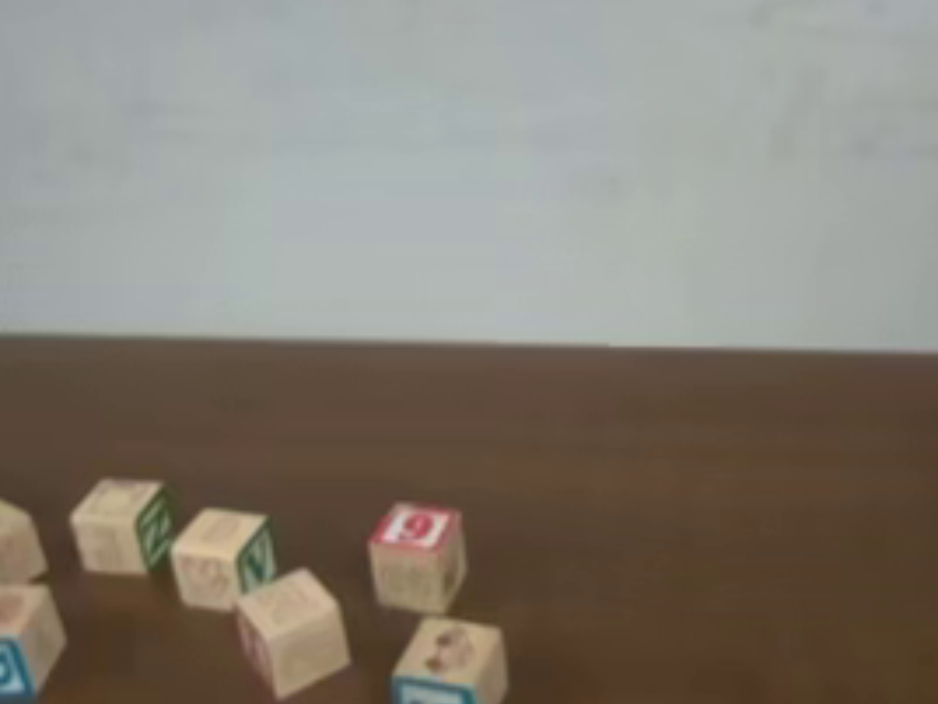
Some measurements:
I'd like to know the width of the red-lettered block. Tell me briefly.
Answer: Roughly 0.041 m.
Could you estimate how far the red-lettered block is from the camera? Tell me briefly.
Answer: 0.412 m from the camera.
